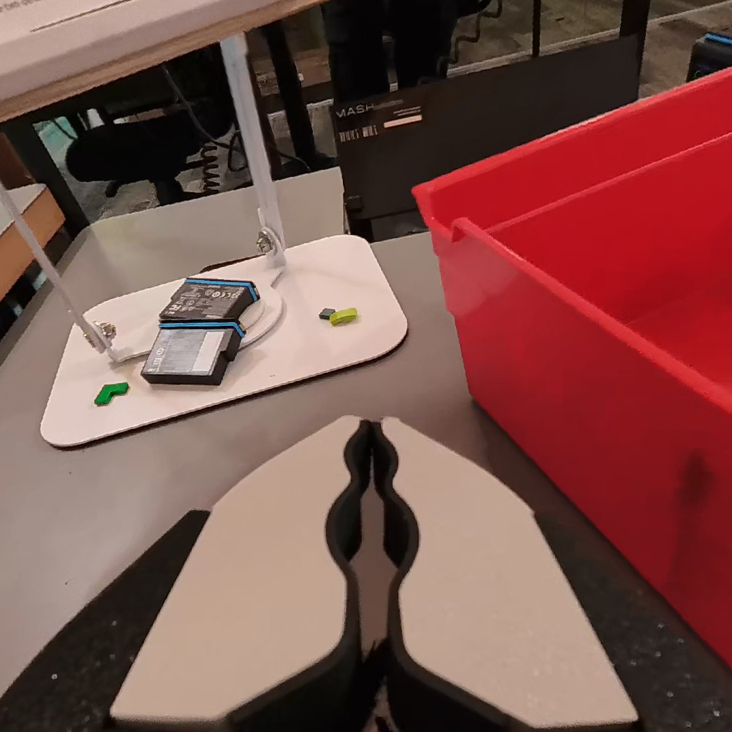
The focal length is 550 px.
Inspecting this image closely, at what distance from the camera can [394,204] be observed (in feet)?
1.723

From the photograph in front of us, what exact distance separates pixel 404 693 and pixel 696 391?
92 mm

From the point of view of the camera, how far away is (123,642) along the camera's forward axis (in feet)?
0.220

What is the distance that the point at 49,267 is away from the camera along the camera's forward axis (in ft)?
1.046

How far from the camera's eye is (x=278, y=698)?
5.9cm

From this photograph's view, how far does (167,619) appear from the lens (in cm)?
7.1

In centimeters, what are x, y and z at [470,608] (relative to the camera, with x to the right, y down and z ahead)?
(1.5, 3.5, 7.3)

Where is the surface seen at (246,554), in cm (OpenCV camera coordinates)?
(-1.9, 3.0, 8.3)

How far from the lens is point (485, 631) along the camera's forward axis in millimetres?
69

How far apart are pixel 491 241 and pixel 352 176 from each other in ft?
1.202

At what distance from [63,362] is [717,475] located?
385 millimetres

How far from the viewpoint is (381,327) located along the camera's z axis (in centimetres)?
34.0

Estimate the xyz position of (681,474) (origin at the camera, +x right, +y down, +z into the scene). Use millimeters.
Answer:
(80, 29, 135)

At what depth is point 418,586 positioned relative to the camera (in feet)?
0.250

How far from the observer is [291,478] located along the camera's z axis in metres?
0.101
